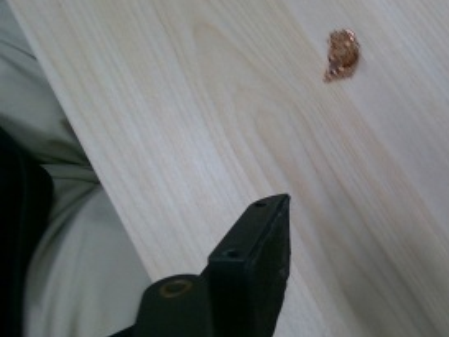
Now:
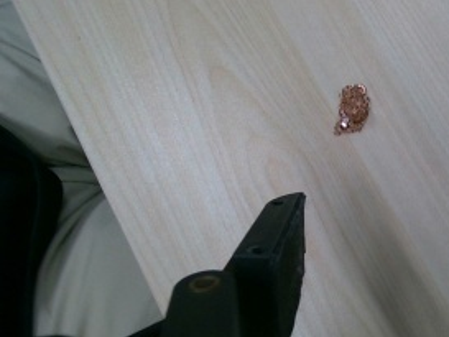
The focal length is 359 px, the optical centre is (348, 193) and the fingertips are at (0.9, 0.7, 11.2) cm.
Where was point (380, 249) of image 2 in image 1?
[386, 207]
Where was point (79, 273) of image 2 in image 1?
[71, 266]
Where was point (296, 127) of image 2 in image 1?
[285, 77]
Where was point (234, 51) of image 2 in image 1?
[218, 7]
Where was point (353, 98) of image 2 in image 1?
[341, 43]
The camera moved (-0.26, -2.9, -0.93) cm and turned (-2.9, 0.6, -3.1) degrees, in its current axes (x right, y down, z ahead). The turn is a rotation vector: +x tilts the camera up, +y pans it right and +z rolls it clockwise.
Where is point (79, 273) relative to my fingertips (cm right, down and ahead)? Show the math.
Same point in image 1: (71, 266)
Lens distortion: small
With the camera's turn undone = (71, 266) rotated by (2.9, -0.6, 3.1) degrees = (64, 233)
Disparity in y = 233 - 273 = -40 px
Pixels from centre = 233 - 193 = 40 px
Depth = (focal length × move down - pixels from centre × move ahead) / disparity = (359 × (-2.9) - 40 × (-0.93)) / (-40) = (-1041.1 - (-37.2)) / (-40) = -1003.9 / (-40) = 25.1 cm
Right of the camera ≈ -19.0 cm
Down from the camera ≈ 5.7 cm
From the fingertips = (right, down, depth) - fingertips = (-19.0, 5.7, 25.1) - (0.9, 0.7, 11.2) = (-19.9, 5.0, 13.9) cm
Between the fingers? no
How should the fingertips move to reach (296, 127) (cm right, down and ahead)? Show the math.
Same point in image 1: (285, 77)
Lens distortion: small
With the camera's turn undone = (285, 77) rotated by (2.9, -0.6, 3.1) degrees = (287, 53)
Disparity in y = 53 - 127 = -74 px
Pixels from centre = 53 - 193 = -140 px
Depth = (focal length × move down - pixels from centre × move ahead) / disparity = (359 × (-2.9) - (-140) × (-0.93)) / (-74) = (-1041.1 - 130.2) / (-74) = -1171.3 / (-74) = 15.8 cm
Right of the camera = (x - centre x) × depth / focal length = (296 - 348) × 15.8 / 359 = -2.3 cm
Down from the camera = (y - centre y) × depth / focal length = (127 - 193) × 15.8 / 359 = -2.9 cm
From the fingertips = (right, down, depth) - fingertips = (-2.3, -2.9, 15.8) - (0.9, 0.7, 11.2) = (-3.2, -3.6, 4.6) cm
Between the fingers? no
